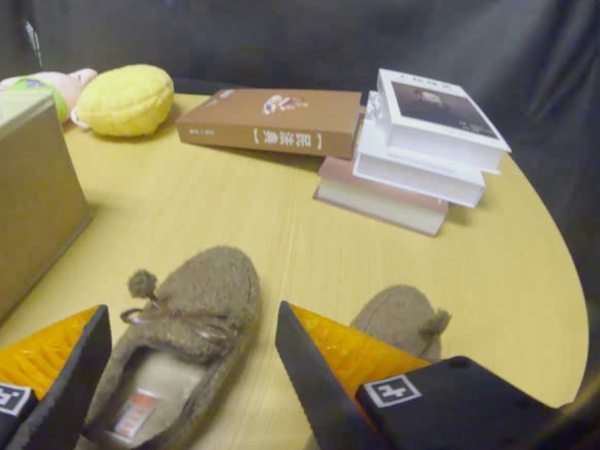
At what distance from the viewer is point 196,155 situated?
0.469m

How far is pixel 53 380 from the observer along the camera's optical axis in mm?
72

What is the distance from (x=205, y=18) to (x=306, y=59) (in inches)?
10.89

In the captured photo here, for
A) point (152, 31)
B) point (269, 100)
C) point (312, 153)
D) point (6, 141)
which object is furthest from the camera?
point (152, 31)

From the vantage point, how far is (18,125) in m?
0.196

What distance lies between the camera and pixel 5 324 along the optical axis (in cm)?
22.2

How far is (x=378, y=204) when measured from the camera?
1.365 feet

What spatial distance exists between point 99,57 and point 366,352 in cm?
103.2

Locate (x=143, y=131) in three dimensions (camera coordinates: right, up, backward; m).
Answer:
(-0.244, 0.169, -0.476)

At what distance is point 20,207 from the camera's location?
226 mm

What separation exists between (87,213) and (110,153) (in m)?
0.162

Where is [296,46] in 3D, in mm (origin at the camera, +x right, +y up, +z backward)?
(18, 471, -696)

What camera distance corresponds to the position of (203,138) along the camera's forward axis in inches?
18.88

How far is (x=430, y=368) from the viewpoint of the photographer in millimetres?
92

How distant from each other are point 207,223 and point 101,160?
0.225m

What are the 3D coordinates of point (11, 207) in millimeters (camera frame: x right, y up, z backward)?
(-243, 9, -215)

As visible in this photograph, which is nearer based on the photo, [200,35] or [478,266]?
[478,266]

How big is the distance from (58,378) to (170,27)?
89.9 centimetres

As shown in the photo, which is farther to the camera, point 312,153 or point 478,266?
point 312,153

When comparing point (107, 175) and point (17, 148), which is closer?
point (17, 148)

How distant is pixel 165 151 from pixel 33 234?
0.266 m

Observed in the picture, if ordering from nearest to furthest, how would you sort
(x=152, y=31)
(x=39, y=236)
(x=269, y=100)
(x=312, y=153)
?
1. (x=39, y=236)
2. (x=312, y=153)
3. (x=269, y=100)
4. (x=152, y=31)

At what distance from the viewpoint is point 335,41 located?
67.8 centimetres
